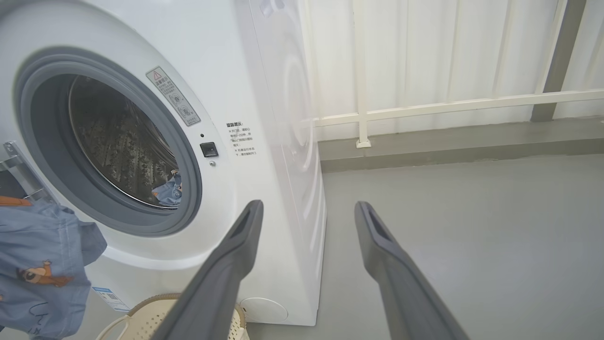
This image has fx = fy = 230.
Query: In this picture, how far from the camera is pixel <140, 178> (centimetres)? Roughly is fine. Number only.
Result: 51
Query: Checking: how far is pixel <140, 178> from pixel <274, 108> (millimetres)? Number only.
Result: 395
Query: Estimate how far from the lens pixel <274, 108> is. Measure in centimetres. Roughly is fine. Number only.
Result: 31
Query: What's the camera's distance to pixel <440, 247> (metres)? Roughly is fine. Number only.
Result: 0.60
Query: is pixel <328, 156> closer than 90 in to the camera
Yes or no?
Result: yes
